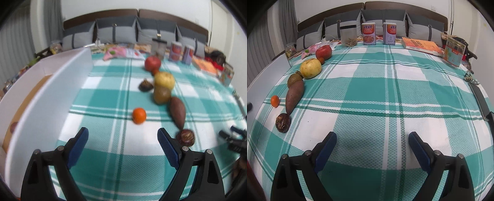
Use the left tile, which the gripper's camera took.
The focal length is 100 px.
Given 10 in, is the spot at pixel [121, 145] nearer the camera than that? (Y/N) Y
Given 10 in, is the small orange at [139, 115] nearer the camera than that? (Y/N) Y
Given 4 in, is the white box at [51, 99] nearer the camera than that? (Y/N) N
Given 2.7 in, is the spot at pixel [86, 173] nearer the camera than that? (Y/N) N
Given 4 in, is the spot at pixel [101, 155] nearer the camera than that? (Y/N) N
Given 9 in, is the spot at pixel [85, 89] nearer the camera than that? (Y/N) N
